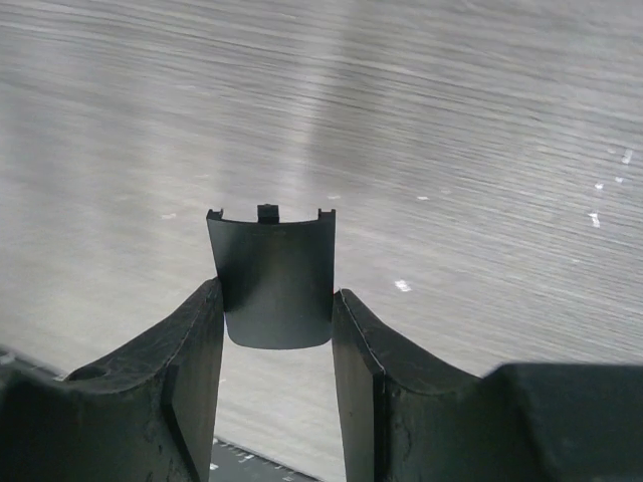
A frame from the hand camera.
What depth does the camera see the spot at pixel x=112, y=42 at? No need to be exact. 23 centimetres
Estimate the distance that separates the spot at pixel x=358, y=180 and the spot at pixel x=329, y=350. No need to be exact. 11 centimetres
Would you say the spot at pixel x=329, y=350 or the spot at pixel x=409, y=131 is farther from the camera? The spot at pixel x=329, y=350
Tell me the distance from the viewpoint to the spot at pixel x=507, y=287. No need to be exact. 23 centimetres
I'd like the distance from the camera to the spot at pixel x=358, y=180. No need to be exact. 23 centimetres
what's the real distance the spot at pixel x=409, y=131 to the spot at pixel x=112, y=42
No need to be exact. 17 centimetres
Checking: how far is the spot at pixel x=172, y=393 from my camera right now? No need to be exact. 7 centimetres
